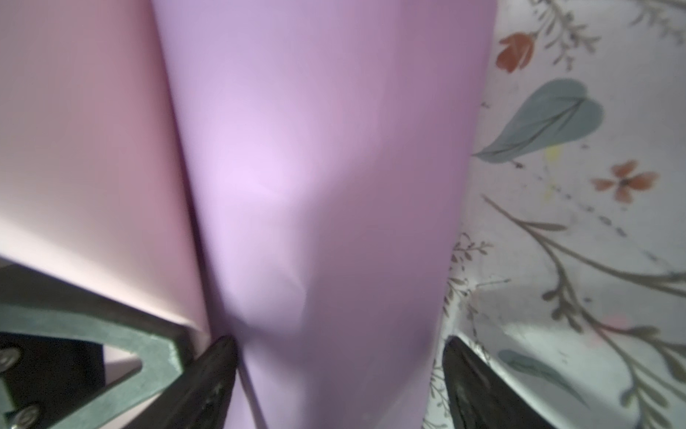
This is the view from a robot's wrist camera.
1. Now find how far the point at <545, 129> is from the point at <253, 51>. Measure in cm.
roughly 9.2 cm
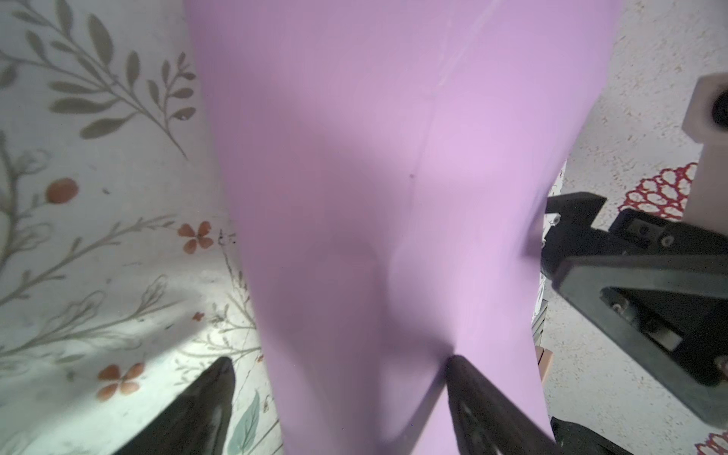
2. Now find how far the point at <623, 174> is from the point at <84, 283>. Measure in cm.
roughly 67.1 cm
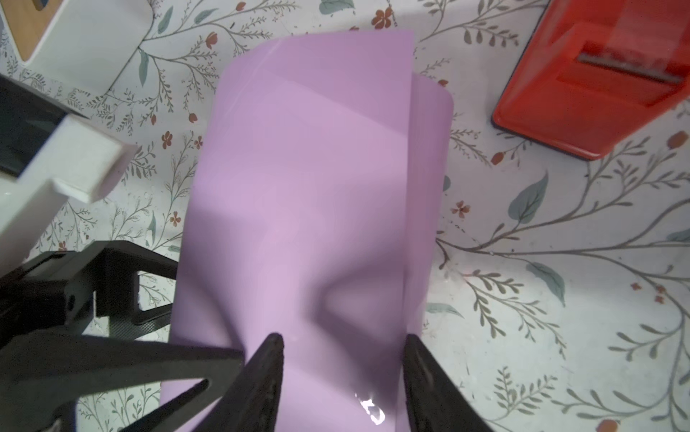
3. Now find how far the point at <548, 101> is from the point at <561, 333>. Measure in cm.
roughly 12.3 cm
